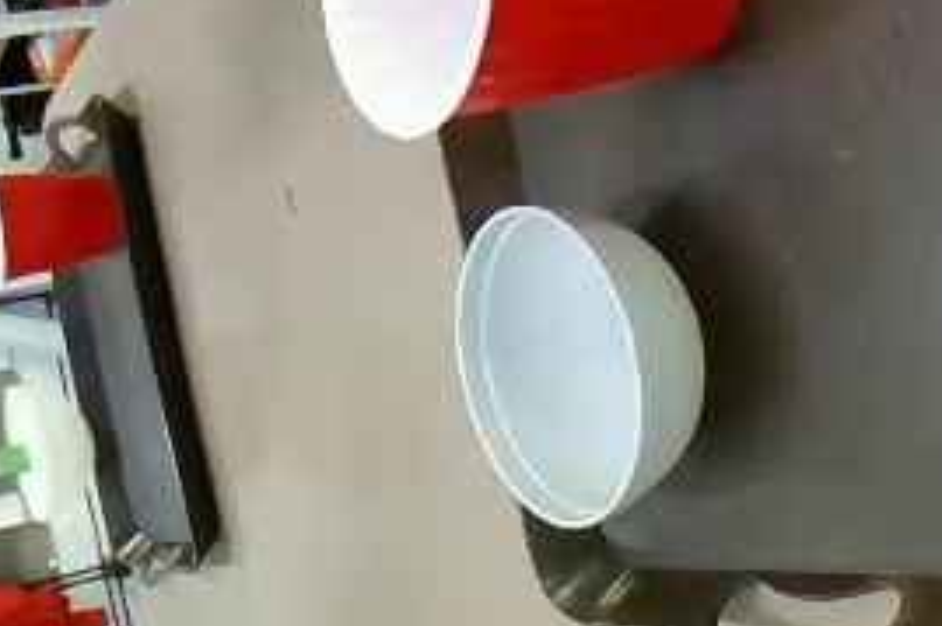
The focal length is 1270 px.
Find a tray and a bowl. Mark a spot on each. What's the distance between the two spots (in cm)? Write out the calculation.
Tray: pixel (863, 194), depth: about 36.3 cm
Bowl: pixel (572, 323), depth: about 47.4 cm
Gap in the image plane: about 8.4 cm
Depth gap = 47.4 - 36.3 = 11.1 cm
Straight-line distance = sqrt(gap in the image plane^2 + depth gap^2) = sqrt(8.4^2 + 11.1^2) = 13.9 cm
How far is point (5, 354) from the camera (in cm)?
467.0
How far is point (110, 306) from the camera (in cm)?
108.1
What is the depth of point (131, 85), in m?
0.945
